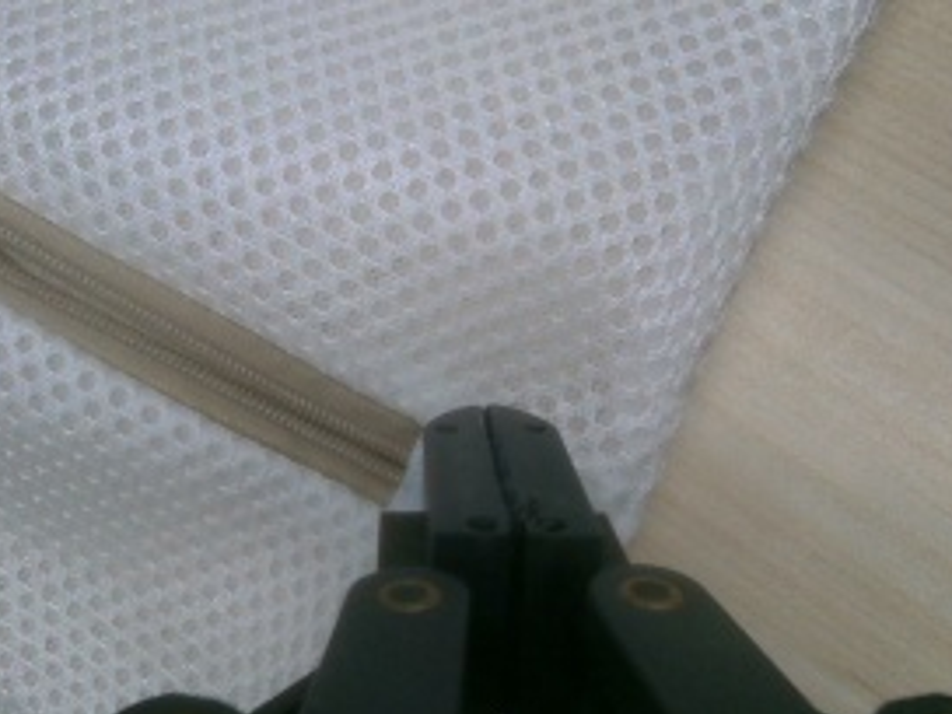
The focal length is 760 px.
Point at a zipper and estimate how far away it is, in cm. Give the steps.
Position in the image: (110, 323)
Edges: (17, 305), (60, 229)
Size in the image = √((60 − 17)² + (305 − 229)²) = 87 px
Physical size ≈ 1.4 cm
Depth = focal length × physical size / size in the image = 760 × 1.4 / 87 = 12.2 cm
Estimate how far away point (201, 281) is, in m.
0.12
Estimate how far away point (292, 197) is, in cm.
11.6
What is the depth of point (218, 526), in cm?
11.8
